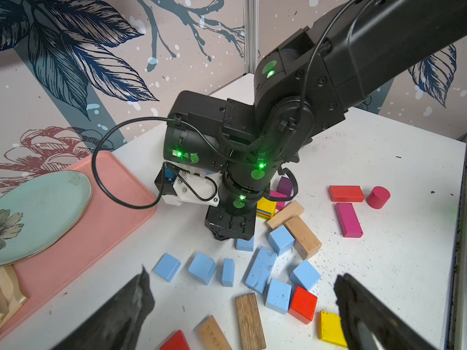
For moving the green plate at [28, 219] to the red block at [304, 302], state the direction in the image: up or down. Down.
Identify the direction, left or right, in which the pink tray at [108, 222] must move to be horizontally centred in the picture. Right.
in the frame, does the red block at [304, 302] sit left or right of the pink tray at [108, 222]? Right.
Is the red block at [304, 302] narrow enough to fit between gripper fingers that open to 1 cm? No.
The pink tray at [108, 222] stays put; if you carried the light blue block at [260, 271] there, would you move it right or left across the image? Left.
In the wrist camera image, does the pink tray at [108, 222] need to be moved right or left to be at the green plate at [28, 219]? Left.
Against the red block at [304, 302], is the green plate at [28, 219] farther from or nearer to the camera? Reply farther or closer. Farther.
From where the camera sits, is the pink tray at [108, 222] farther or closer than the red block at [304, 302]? Farther.
